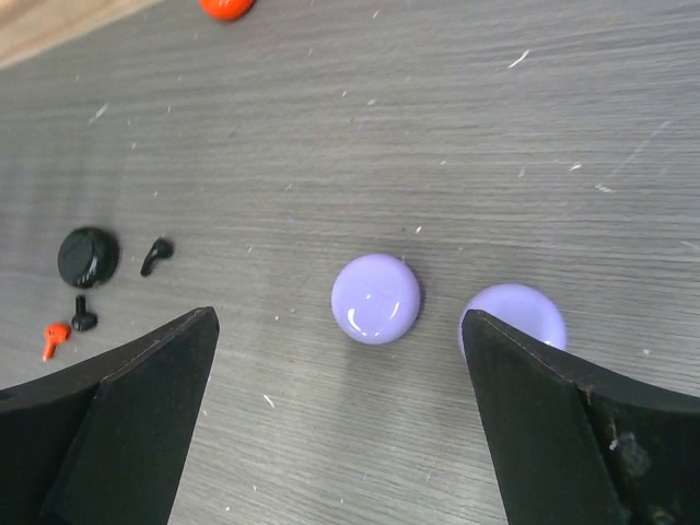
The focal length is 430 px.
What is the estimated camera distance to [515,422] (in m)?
0.105

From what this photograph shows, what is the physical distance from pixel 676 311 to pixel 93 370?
230 mm

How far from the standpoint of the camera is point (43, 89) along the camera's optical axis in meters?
0.411

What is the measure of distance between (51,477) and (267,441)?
0.665 ft

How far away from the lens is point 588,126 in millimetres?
222

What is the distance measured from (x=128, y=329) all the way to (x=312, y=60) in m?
0.234

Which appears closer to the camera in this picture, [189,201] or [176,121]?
[189,201]

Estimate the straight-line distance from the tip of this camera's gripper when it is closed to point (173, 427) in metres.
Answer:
0.061

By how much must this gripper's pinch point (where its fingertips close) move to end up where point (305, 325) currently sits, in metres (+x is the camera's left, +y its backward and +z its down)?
(0.021, -0.112, 0.017)

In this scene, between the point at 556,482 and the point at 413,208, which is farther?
the point at 413,208

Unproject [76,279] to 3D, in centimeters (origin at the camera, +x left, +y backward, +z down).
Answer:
(20.0, -31.8, 0.9)

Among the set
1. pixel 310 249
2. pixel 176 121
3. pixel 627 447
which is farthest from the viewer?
pixel 176 121

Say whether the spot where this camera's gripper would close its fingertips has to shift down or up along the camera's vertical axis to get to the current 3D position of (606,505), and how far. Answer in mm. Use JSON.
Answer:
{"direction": "down", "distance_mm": 22}

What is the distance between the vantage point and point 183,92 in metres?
0.338

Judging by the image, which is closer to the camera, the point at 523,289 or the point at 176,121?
the point at 523,289

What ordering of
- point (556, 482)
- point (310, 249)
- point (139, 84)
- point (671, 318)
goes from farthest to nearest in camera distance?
point (139, 84)
point (310, 249)
point (671, 318)
point (556, 482)

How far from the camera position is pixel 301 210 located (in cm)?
27.8

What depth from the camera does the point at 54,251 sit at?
0.362m

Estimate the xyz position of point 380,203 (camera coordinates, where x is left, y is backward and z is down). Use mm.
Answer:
(-22, -258, -38)

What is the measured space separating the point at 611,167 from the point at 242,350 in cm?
23.4

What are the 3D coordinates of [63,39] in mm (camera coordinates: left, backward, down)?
(269, -407, -218)

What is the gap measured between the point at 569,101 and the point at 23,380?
1.444 feet

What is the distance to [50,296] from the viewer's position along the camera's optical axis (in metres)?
0.353

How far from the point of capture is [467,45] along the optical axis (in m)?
0.255

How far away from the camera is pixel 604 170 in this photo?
0.707 ft

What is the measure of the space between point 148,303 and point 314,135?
170mm

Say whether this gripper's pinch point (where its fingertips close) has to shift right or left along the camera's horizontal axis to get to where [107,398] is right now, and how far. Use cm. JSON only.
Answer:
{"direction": "left", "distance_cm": 4.4}
